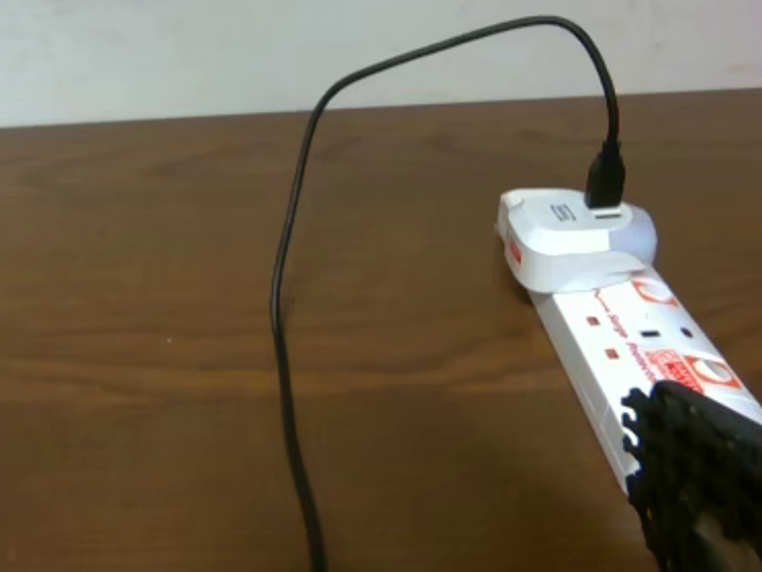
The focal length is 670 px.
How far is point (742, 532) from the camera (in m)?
0.072
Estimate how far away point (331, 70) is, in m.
0.600
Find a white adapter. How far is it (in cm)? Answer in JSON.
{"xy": [630, 340], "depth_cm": 30.1}
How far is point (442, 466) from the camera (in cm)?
28.1
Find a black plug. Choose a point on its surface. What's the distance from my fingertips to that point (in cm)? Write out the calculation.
Where the fingertips would meet: at (288, 455), depth ≈ 9.5 cm
Black plug: at (607, 172), depth ≈ 33.0 cm
Ahead = object depth - fingertip depth = 33.0 - 9.5 = 23.5 cm
Right of the fingertips ≈ 15.9 cm
Down from the fingertips ≈ -5.4 cm
Straight-line distance = √(ahead² + right² + down²) = √(23.5² + 15.9² + (-5.4)²) = 28.9 cm
